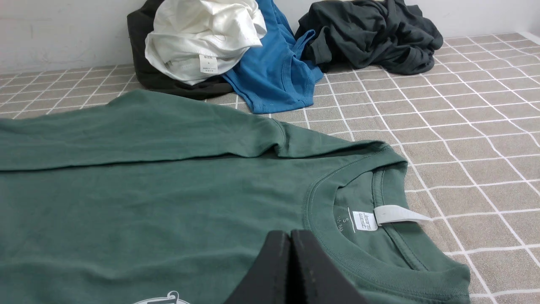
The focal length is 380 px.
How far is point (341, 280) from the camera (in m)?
0.085
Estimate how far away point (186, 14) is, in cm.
57.3
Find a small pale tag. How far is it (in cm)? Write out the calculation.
Pixel: (364, 218)
Endpoints: (354, 220), (375, 221)
Span in the image = √((375 - 354)² + (221 - 220)²) = 21 px
True span ≈ 1.9 cm
Depth = focal length × true span / span in the image = 380 × 1.9 / 21 = 34.4 cm
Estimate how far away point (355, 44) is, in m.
0.619
